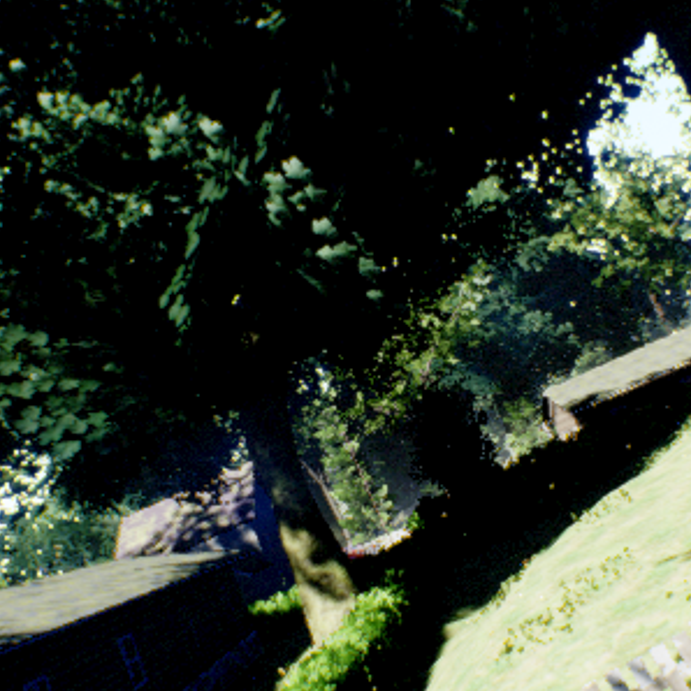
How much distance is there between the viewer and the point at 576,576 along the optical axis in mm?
12322

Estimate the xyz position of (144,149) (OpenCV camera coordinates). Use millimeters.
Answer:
(-4003, -3917, 15571)

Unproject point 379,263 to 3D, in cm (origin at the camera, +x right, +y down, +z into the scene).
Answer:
(96, -218, 2019)

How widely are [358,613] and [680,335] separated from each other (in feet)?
138

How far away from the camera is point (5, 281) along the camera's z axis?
905 inches

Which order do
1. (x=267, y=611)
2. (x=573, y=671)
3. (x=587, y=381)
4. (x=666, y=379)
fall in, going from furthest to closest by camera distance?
(x=587, y=381)
(x=666, y=379)
(x=267, y=611)
(x=573, y=671)

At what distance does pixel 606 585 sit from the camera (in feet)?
36.7

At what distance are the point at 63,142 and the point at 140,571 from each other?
62.2ft

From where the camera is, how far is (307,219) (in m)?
15.4

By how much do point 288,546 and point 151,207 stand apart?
1324cm

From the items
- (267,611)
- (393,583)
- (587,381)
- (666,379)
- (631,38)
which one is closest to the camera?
(393,583)

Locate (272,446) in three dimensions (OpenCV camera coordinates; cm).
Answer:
(-233, 335, 2438)

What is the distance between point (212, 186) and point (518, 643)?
375 inches

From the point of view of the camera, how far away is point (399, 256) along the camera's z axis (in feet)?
65.6

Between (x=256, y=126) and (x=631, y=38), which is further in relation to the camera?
(x=631, y=38)

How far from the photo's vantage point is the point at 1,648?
15206mm

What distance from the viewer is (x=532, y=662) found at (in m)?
10.1

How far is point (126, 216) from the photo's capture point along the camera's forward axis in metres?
14.4

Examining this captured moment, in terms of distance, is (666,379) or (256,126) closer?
(256,126)

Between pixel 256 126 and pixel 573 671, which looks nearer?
pixel 573 671

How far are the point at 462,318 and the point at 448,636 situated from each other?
5056cm

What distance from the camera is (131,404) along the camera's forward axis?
1838 cm

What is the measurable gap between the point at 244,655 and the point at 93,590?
41.1 ft
